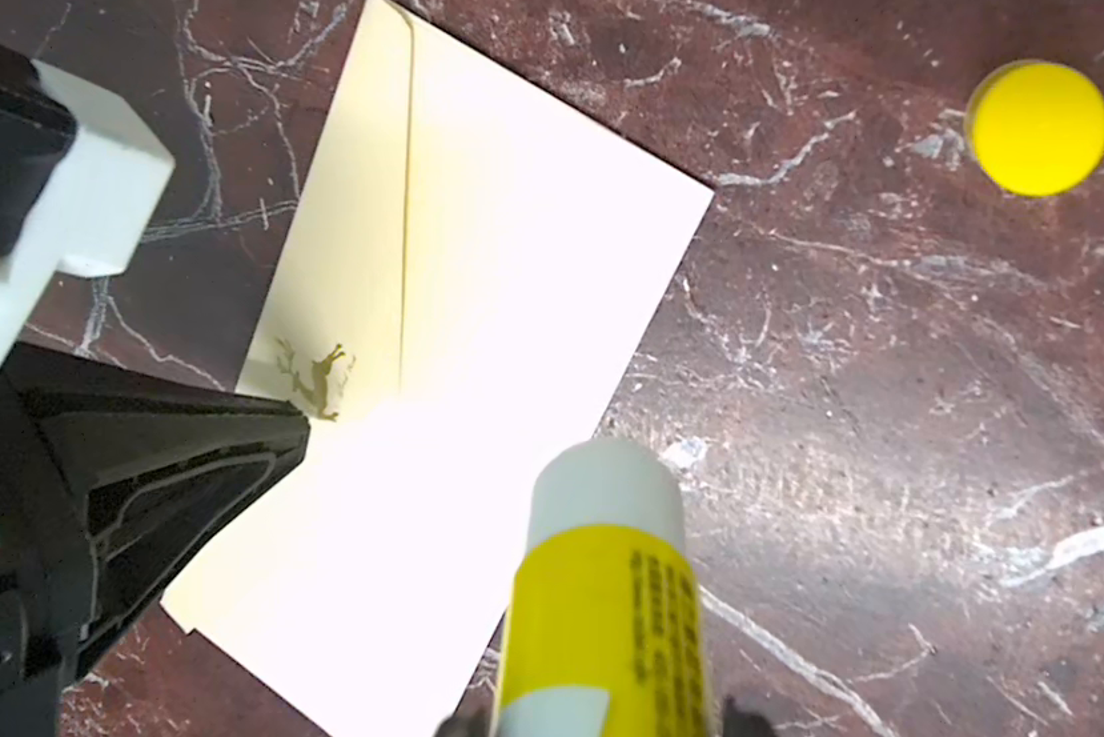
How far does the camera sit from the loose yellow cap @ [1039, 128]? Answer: Close to 182 millimetres.
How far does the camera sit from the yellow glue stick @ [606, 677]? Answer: Close to 93 millimetres.
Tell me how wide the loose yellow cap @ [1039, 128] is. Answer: Looks like 28 millimetres.
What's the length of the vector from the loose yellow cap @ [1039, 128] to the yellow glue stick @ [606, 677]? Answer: I get 142 millimetres.
